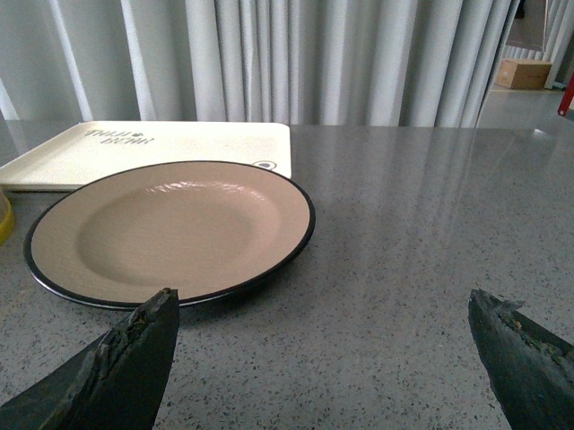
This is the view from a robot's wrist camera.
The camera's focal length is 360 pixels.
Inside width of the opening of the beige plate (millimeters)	203
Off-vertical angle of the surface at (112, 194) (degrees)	60
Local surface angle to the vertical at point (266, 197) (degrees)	54
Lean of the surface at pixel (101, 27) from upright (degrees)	1
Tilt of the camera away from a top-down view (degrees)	61
